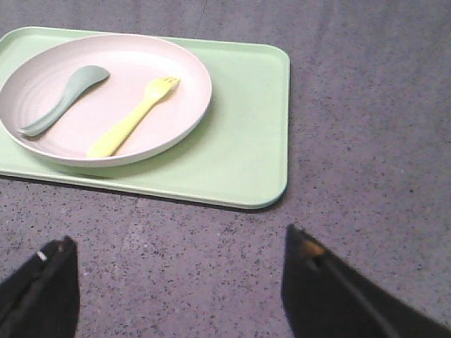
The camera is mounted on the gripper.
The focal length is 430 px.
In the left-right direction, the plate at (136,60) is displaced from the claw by 48 millimeters to the left.
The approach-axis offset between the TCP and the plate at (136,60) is 436 millimeters.
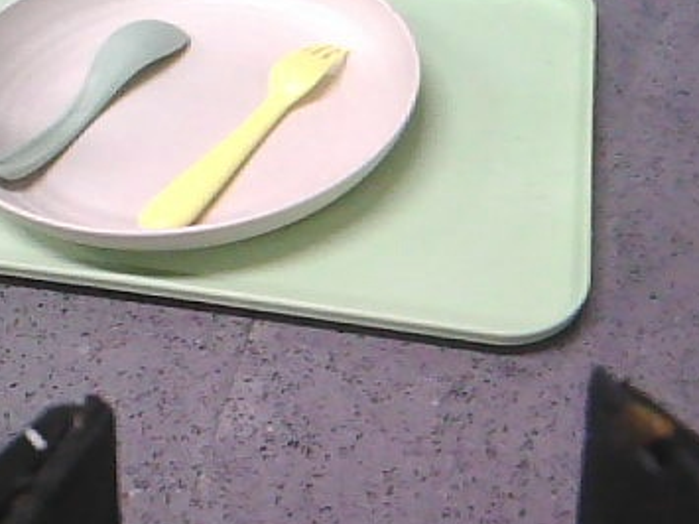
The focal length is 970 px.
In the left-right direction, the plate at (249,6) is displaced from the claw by 48 millimeters to the left.
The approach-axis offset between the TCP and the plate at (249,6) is 436 millimeters.
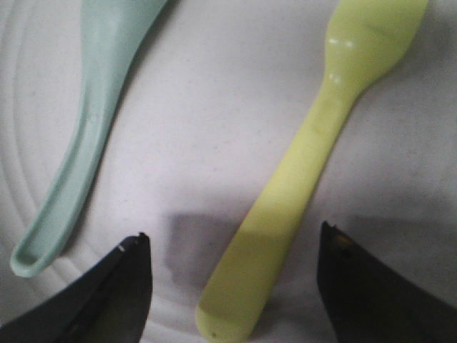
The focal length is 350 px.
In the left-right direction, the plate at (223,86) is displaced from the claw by 4 millimeters to the left.
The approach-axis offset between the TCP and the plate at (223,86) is 38 millimeters.
